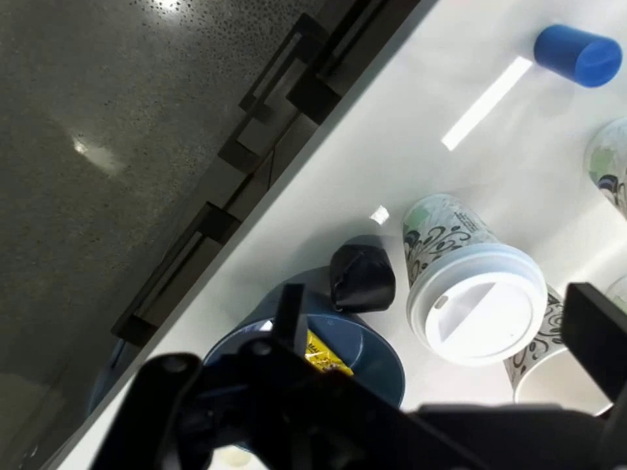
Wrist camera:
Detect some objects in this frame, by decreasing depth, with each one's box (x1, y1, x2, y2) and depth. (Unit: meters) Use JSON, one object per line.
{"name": "dark blue bowl", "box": [204, 288, 405, 407], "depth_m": 0.448}
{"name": "black plastic object", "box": [330, 244, 396, 313], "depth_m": 0.372}
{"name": "paper cup with lid", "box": [504, 287, 612, 415], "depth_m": 0.359}
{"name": "patterned paper cup", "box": [403, 194, 500, 286], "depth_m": 0.338}
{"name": "paper cup with lid", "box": [403, 194, 547, 366], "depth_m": 0.288}
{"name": "blue cylinder", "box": [534, 25, 622, 87], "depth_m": 0.286}

